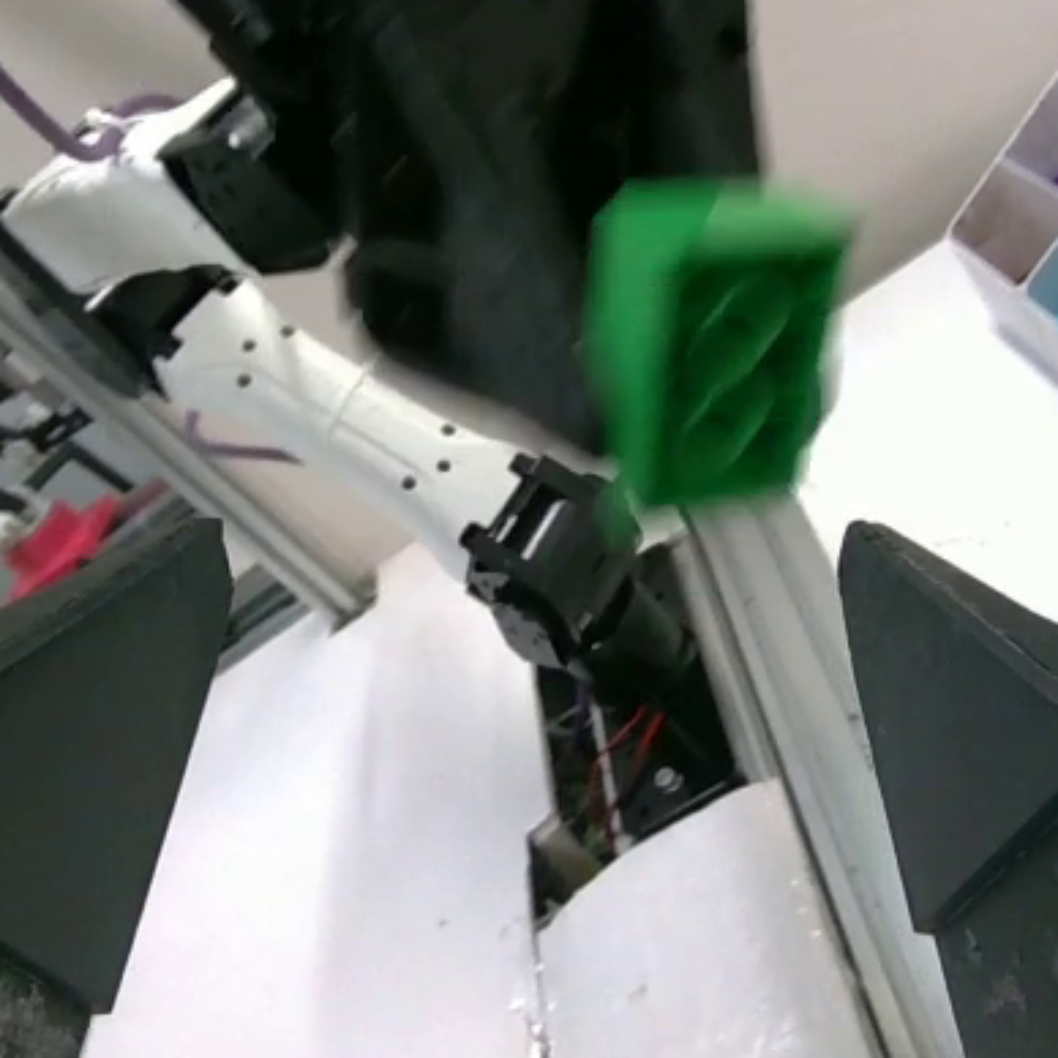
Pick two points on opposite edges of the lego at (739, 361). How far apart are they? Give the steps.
True size ≈ 4.0 cm
Endpoints: (585, 348), (832, 370)
Apparent size = √((832 − 585)² + (370 − 348)²) = 248 px
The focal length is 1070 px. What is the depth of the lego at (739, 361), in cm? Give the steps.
Depth = focal length × true size / apparent size = 1070 × 4.0 / 248 = 17.3 cm
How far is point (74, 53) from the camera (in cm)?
67.5
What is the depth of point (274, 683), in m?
0.90
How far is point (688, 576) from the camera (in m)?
0.66
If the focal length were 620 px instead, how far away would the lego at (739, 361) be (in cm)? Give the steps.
Depth = focal length × true size / apparent size = 620 × 4.0 / 248 = 10.0 cm
